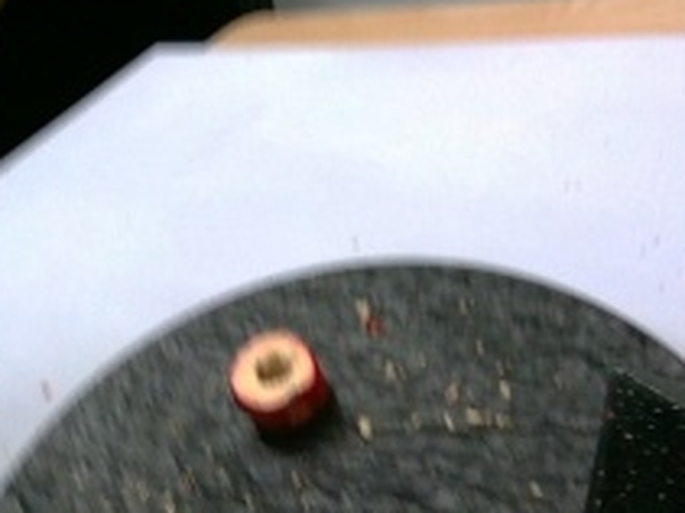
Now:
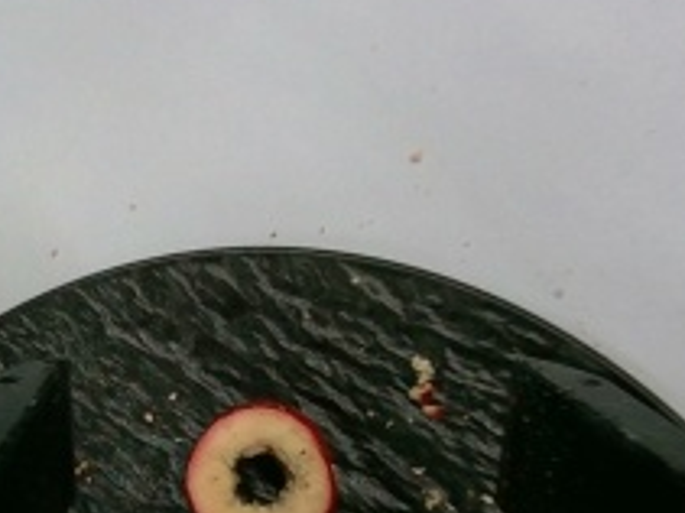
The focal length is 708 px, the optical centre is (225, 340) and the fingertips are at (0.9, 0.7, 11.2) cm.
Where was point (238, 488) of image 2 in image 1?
[258, 378]
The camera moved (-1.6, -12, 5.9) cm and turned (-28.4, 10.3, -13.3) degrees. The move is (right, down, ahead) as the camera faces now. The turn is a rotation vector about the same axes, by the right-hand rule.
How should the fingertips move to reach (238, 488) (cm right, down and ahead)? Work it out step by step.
Same point in image 1: (258, 378)
Lens distortion: small
With the camera's turn undone = (258, 378) rotated by (28.4, -10.3, 13.3) degrees = (159, -2)
Disparity in y = -2 - 488 = -490 px
Pixels from centre = -2 - 340 = -342 px
Depth = (focal length * move down - pixels from centre * move ahead) / disparity = (708 * (-12) - (-342) * 5.9) / (-490) = (-8496 - (-2017.8)) / (-490) = -6478.2 / (-490) = 13.2 cm
Right of the camera = (x - centre x) * depth / focal length = (238 - 225) * 13.2 / 708 = 0.2 cm
Down from the camera = (y - centre y) * depth / focal length = (488 - 340) * 13.2 / 708 = 2.8 cm
Offset = (right, down, depth) - fingertips = (0.2, 2.8, 13.2) - (0.9, 0.7, 11.2) = (-0.7, 2.1, 2.0) cm
Between the fingers? no
